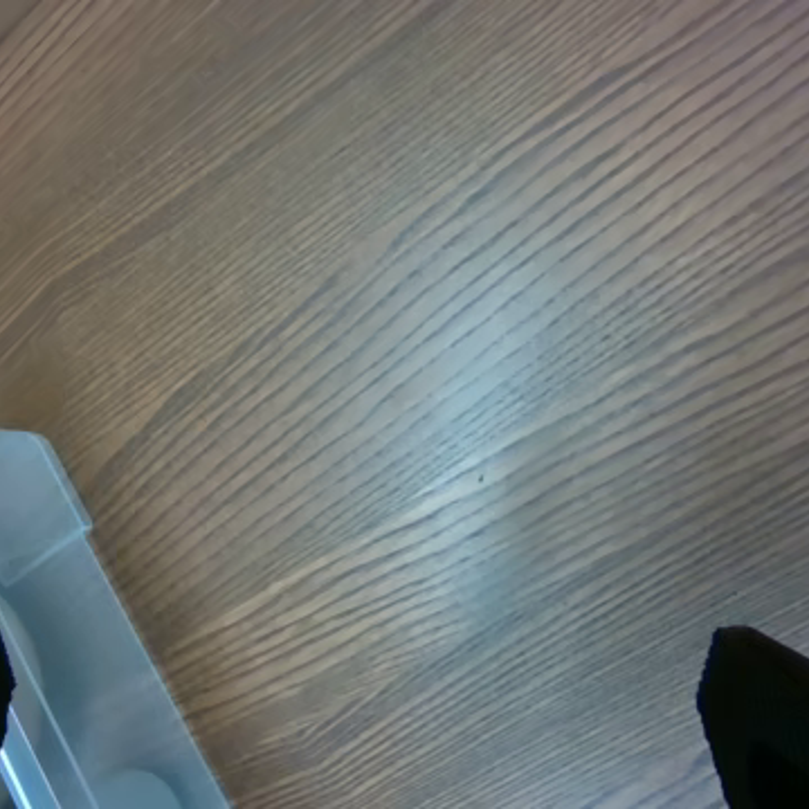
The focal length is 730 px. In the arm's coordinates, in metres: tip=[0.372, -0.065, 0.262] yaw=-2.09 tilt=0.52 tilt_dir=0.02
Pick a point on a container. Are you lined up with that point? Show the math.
Container: at (3, 542)
Going straight down, the gripper lands at: (503, 480)
Error right in the picture ≈ -0.288 m
Error up in the picture ≈ -0.046 m
Picture right, in the arm's axes = (cos(yaw), sin(yaw)) = (cos(-2.09), sin(-2.09)) = (-0.496, -0.868)
Picture up, in the arm's axes = (-sin(yaw), cos(yaw)) = (0.868, -0.496)
Move = error right · picture right + error up · picture up = -0.288 · (-0.496, -0.868) + (-0.046) · (0.868, -0.496) = (0.103, 0.273) m
Goal = tip + move = (0.372, -0.065) + (0.103, 0.273) = (0.475, 0.208) m
Length of the move = √(0.103² + 0.273²) = 0.292 m
Lined up (within 0.02 m)? 0.292 ≥ 0.02, so no
